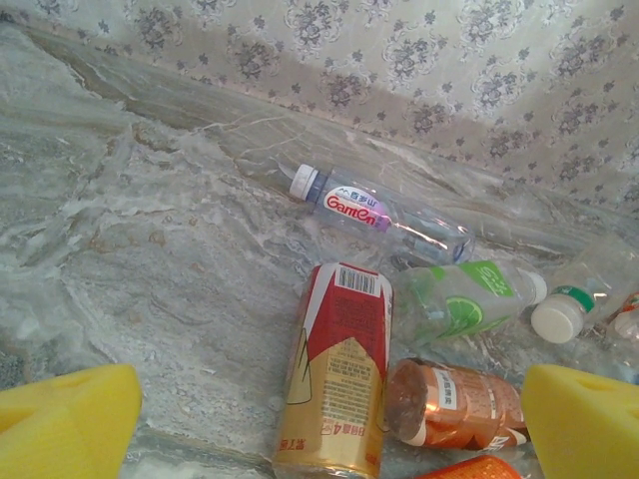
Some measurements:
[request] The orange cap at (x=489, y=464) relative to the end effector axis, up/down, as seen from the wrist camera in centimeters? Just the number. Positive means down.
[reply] 16.5
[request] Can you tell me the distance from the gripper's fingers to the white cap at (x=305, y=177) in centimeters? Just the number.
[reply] 28.9
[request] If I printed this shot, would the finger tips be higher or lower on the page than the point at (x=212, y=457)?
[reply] higher
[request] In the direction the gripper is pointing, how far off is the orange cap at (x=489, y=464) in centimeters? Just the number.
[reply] 9.4
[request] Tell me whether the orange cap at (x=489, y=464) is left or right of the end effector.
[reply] right
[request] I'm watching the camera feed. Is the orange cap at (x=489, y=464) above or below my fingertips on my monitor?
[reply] below
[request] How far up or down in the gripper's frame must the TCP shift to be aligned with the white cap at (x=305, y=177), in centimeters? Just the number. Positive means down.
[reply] 3.3
